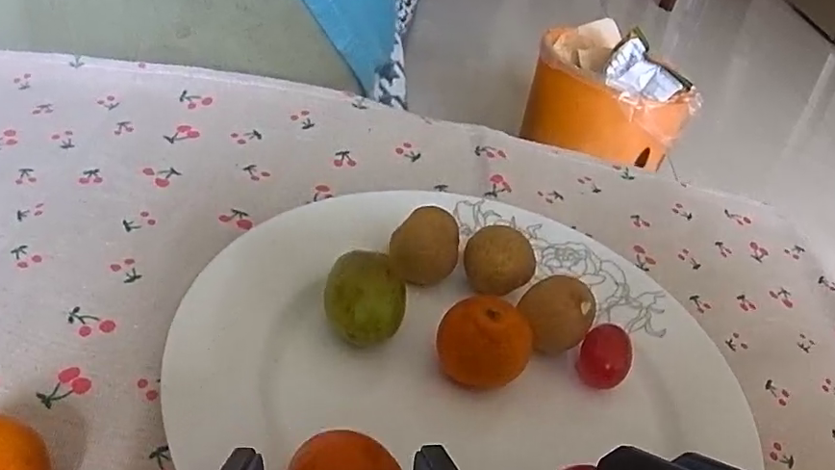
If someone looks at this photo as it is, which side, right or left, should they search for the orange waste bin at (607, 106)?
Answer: right
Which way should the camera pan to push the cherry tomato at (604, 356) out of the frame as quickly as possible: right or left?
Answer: left
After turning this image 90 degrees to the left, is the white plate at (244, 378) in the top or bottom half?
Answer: bottom
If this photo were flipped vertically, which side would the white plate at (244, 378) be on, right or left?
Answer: left
